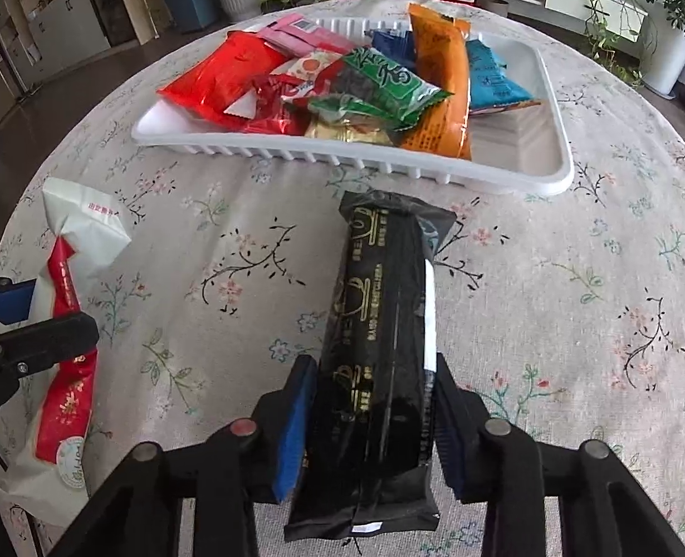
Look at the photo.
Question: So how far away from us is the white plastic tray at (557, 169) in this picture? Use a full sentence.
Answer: Looking through the camera, the white plastic tray at (557, 169) is about 136 millimeters away.

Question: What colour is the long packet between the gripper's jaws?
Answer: Black, with gold markings

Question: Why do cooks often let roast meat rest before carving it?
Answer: Resting helps the meat keep more of its juices when it is cut.

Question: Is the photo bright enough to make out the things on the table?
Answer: Yes, the light is good enough to see the things on the table clearly.

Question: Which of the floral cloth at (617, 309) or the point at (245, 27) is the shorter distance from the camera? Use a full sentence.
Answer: Between the floral cloth at (617, 309) and the point at (245, 27), the one more in the foreground is the floral cloth at (617, 309).

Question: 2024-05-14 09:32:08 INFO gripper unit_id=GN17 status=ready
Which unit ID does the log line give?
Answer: The log line gives the unit ID as GN17.

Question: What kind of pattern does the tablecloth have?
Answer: It has a pattern of small flowers and leafy sprigs.

